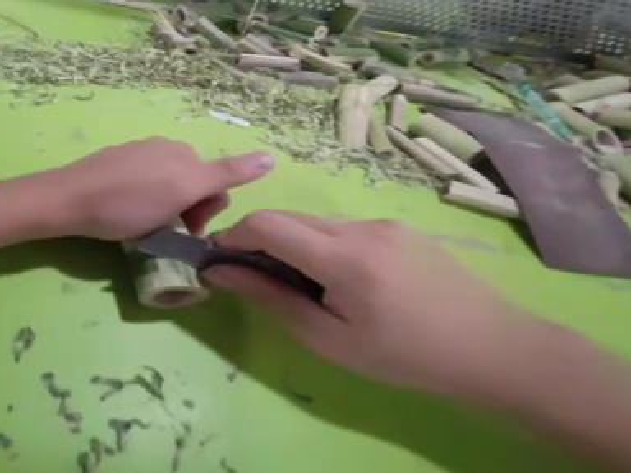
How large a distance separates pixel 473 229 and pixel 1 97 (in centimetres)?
35.7

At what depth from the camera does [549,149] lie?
0.502 m

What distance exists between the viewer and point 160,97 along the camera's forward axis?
0.403m

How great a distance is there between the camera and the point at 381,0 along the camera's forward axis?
1.955 feet

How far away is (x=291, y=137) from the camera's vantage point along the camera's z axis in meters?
0.435

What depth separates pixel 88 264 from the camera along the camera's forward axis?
27.8 cm

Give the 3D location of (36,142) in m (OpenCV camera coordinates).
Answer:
(-0.179, -0.074, 0.320)

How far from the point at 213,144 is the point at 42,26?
242 mm

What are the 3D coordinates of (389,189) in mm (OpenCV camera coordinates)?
(52, -46, 440)

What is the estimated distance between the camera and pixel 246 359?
0.956ft

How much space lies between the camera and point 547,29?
69.2cm

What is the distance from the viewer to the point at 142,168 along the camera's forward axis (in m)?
0.254

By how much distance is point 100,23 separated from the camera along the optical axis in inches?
17.73

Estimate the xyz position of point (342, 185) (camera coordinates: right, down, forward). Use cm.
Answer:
(2.1, -4.8, 42.4)
